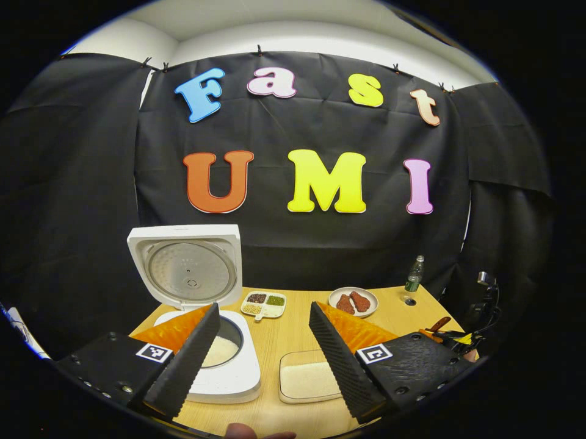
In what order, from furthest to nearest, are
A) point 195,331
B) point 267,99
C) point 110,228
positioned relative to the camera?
1. point 267,99
2. point 110,228
3. point 195,331

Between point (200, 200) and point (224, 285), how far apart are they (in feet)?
1.667

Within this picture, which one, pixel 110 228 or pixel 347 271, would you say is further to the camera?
pixel 347 271

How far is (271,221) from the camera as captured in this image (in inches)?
30.88

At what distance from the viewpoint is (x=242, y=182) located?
75.4 centimetres

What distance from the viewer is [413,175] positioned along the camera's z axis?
2.429 feet

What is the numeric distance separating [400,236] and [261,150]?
73.7cm

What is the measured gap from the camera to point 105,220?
49.8 centimetres

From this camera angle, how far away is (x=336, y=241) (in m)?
0.797

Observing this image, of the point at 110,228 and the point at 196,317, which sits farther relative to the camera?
the point at 110,228

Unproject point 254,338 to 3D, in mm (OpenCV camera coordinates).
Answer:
(-97, 379, 441)

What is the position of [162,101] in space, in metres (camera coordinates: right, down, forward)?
(-0.603, -0.660, 0.608)

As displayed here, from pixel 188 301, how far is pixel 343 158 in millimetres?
776

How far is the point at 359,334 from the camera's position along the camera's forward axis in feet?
0.299

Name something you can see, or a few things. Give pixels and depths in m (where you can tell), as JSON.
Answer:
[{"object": "table", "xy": [273, 341], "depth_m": 0.436}, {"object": "cooker", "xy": [216, 370]}]

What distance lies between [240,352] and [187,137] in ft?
2.909

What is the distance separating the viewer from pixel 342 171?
760 millimetres

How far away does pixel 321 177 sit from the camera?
76.6 cm
